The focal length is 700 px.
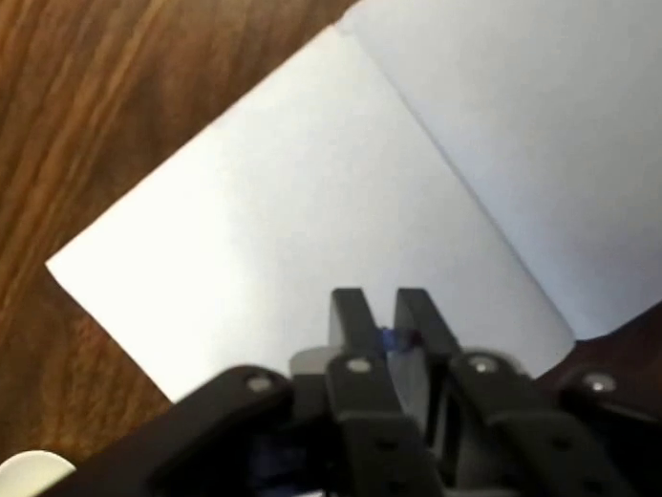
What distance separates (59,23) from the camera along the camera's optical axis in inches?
7.47

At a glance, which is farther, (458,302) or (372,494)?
(458,302)

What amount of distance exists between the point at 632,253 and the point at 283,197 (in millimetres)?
103

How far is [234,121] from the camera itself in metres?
0.20

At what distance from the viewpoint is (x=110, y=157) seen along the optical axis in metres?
0.20

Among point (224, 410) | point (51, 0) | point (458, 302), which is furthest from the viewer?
point (458, 302)

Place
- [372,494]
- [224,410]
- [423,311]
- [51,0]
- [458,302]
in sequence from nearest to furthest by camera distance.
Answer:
[372,494], [224,410], [423,311], [51,0], [458,302]

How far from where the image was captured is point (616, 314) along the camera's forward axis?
22.2 centimetres

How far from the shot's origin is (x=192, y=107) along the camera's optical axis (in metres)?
0.20

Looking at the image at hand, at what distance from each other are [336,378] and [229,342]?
103 mm

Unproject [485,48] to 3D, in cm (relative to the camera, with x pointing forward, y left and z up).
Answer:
(19.6, -4.1, 5.4)

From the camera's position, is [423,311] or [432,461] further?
[423,311]

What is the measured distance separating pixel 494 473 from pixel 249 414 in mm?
38

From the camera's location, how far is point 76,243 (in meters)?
0.21

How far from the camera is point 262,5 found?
0.19m

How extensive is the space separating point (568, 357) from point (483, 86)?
89 millimetres

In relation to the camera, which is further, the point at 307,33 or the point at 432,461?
the point at 307,33

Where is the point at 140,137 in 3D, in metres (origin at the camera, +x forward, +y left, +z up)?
(0.201, 0.056, 0.033)

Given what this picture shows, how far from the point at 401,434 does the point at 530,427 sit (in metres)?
0.02

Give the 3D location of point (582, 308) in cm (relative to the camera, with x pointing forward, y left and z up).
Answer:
(22.1, -7.5, -1.8)

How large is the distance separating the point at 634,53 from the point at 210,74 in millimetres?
114

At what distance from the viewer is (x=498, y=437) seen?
10.6 centimetres

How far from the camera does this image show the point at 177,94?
0.647 ft
